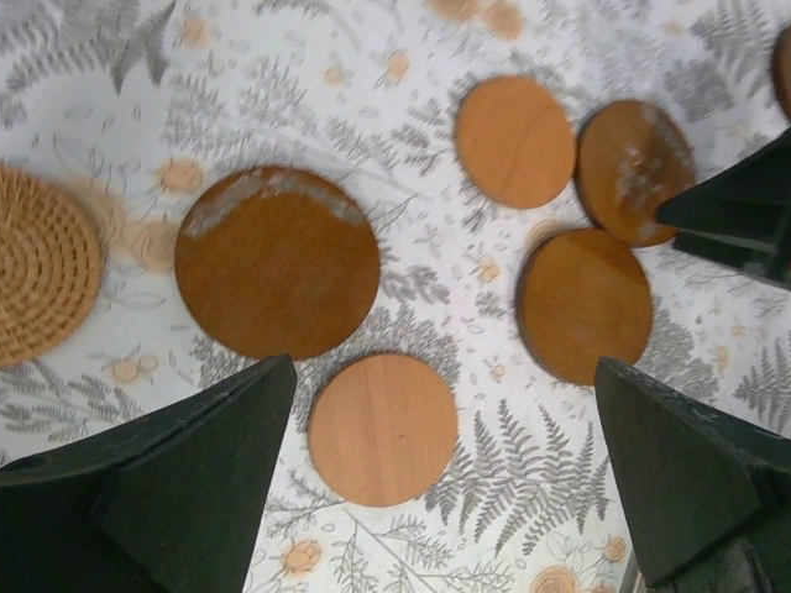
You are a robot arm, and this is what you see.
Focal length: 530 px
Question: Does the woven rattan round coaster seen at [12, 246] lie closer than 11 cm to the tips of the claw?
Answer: No.

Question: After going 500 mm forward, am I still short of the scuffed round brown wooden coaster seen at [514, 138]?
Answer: No.

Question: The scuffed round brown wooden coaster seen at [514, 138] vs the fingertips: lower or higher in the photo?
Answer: Higher.

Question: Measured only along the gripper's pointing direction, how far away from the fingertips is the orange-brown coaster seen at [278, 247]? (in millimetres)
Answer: 128

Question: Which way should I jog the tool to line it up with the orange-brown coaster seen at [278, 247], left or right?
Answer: left

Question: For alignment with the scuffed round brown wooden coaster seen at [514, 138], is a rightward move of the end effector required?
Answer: Yes.

